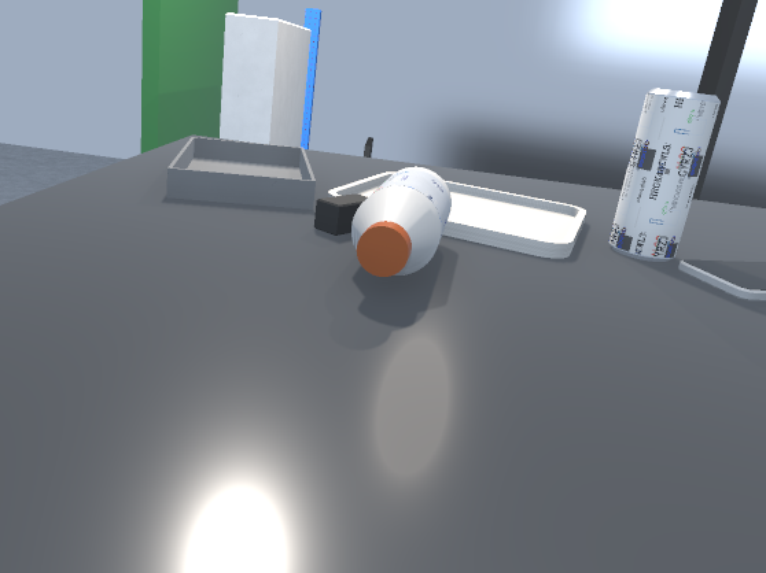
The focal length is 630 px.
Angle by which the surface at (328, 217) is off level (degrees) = 90
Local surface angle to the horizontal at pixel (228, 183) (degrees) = 90
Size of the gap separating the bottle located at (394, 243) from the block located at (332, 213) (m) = 0.006
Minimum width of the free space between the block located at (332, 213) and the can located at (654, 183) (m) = 0.203
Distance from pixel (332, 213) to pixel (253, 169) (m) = 0.227
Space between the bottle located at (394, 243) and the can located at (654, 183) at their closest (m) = 0.151
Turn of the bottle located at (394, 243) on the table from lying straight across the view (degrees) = 80
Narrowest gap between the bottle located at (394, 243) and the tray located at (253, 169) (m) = 0.071
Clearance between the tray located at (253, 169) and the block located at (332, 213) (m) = 0.042
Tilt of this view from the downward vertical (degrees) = 70
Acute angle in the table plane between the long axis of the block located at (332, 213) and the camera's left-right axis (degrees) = 52
